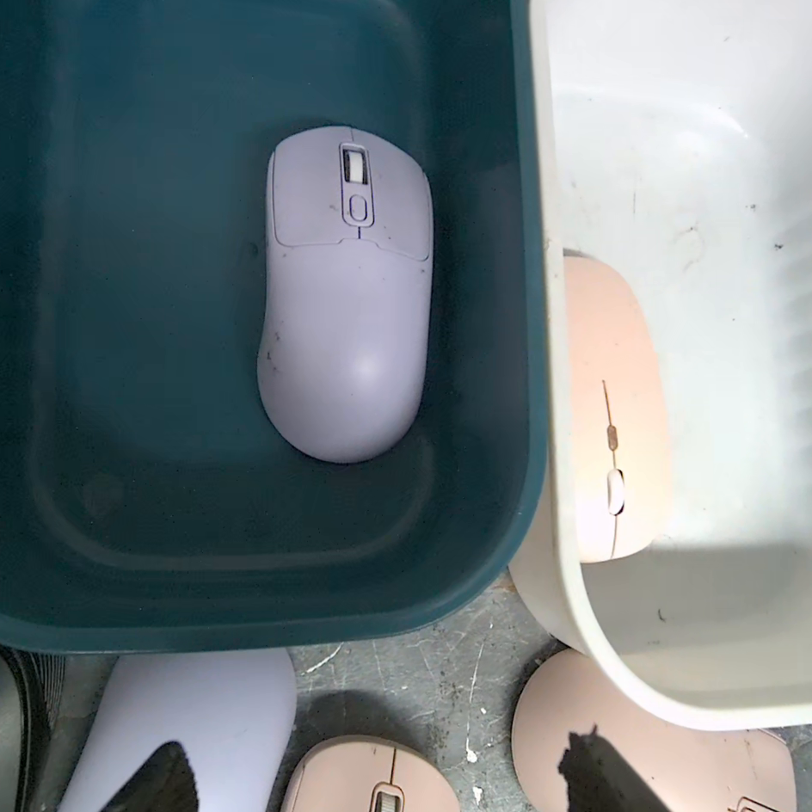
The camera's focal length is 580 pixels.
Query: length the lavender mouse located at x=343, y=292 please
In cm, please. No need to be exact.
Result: 11 cm
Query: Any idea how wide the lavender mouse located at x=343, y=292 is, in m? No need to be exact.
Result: 0.05 m
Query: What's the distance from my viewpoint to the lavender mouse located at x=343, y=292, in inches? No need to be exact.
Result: 7 in
